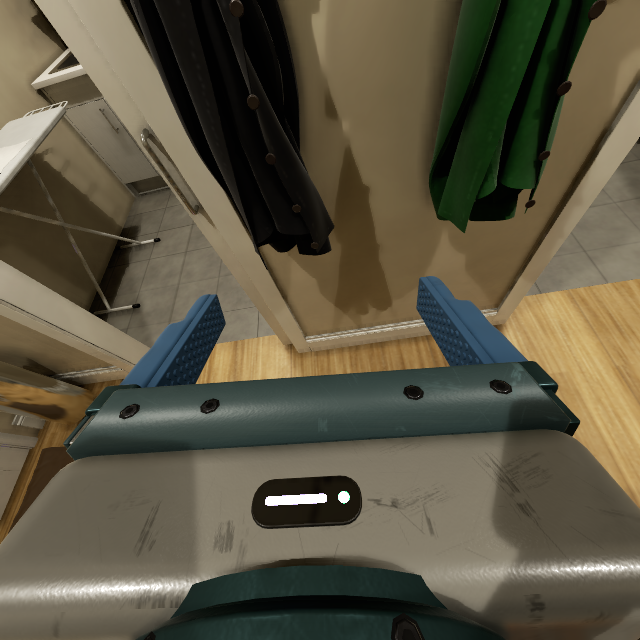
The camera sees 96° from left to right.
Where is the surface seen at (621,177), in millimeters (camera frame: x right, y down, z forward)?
(1781, -842, 1703)

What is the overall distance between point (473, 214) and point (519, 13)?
39.2cm

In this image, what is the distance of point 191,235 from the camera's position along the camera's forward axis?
2.233m

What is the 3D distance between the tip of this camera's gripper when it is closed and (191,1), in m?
0.472

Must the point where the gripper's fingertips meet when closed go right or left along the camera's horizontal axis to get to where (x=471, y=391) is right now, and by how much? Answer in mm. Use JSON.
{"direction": "right", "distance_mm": 37}

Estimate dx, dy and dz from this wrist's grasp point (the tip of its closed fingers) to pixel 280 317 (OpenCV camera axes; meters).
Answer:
(-0.166, 0.000, 1.058)

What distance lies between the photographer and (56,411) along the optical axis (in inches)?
58.14

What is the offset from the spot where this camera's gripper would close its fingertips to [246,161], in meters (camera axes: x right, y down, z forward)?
(-0.133, -0.278, 0.361)

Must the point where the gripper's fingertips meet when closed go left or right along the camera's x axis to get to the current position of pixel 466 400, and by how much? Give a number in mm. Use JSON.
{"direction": "right", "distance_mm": 35}

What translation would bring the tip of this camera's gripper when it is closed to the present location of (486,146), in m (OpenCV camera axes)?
(0.284, -0.284, 0.326)

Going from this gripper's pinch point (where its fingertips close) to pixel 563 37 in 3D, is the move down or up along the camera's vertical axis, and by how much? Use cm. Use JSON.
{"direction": "up", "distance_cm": 37.6}

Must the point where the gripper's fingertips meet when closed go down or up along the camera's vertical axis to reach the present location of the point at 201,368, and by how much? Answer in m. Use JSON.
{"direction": "down", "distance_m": 0.033}

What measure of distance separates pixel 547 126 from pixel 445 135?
15.9 centimetres

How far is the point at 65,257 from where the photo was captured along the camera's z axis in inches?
75.99

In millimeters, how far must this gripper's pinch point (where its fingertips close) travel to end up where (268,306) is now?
1003

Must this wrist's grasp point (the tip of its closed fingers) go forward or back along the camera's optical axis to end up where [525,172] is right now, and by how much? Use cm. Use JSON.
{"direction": "forward", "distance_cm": 36.7}

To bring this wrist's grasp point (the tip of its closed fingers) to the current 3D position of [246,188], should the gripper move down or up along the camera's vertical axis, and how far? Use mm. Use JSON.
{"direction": "up", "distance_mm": 235}

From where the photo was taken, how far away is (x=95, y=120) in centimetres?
210.5

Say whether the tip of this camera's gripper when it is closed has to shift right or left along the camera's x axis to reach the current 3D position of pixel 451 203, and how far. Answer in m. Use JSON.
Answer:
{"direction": "right", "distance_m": 0.286}

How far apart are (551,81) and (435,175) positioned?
9.43 inches
